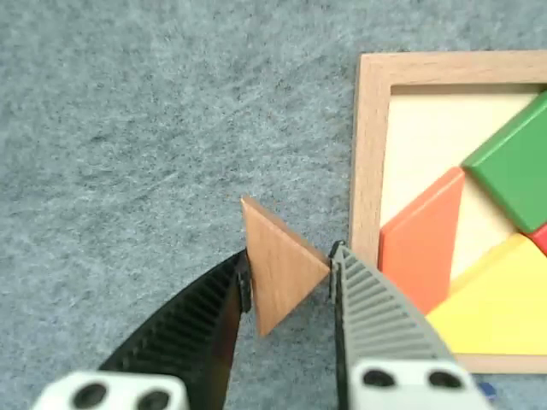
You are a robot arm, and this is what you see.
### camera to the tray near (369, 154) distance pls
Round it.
13 cm

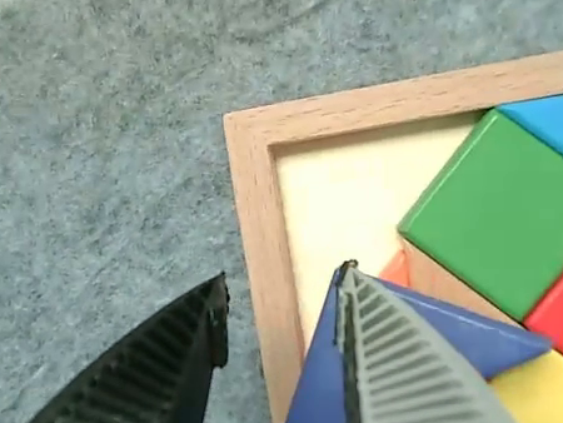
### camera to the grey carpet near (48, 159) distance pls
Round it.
15 cm

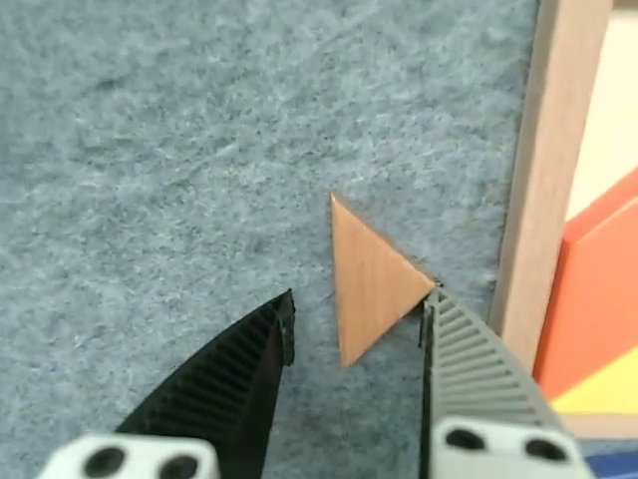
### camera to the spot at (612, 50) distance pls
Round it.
9 cm

